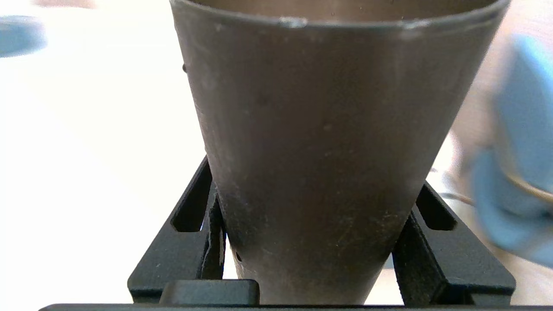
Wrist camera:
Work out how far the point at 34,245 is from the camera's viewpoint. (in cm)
25.1cm
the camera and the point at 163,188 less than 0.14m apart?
No
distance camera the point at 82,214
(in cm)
28.4cm
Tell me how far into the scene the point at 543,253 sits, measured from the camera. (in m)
0.728m
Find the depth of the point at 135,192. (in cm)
31.2cm
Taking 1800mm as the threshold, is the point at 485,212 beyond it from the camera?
No
